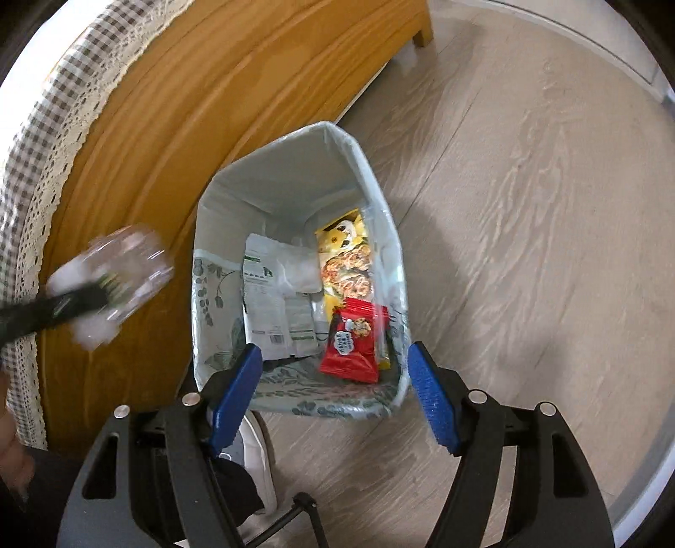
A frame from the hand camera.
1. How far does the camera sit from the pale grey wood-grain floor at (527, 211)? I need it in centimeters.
33.1 cm
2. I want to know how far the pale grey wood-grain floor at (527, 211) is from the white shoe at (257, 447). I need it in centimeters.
63.2 cm
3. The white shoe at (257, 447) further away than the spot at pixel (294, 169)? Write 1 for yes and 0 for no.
1
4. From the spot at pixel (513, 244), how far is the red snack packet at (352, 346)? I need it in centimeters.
29.1 cm
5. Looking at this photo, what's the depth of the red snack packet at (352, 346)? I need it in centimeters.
31.4 cm
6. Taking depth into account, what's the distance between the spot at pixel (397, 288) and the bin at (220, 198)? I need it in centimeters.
26.5 cm
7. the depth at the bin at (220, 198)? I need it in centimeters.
31.5 cm
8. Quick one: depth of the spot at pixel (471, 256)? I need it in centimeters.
35.8 cm
